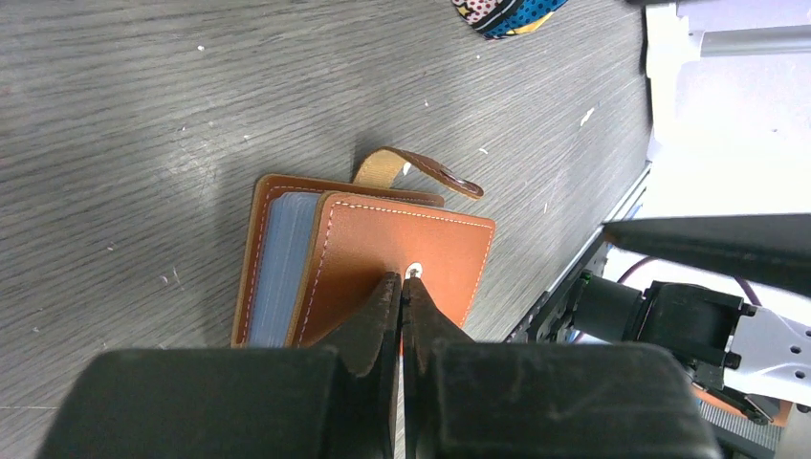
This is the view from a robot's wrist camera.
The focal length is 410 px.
gripper axis vs the brown card holder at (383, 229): inside 0.04m?
Yes
